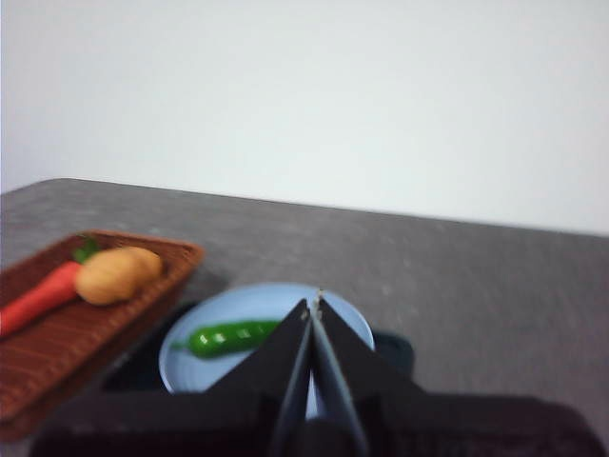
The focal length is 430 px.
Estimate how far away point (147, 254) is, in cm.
50.4
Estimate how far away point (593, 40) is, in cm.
59.6
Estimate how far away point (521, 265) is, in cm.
60.8
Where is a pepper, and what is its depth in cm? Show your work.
Pixel: (229, 337)
Edges: (224, 323), (228, 354)
Size in pixels = √((228 − 224)² + (354 − 323)²) = 31 px
Actual size ≈ 3.0 cm
Depth = focal length × actual size / size in pixels = 430 × 3.0 / 31 = 41.6 cm
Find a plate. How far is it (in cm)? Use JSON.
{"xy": [239, 308], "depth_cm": 47.7}
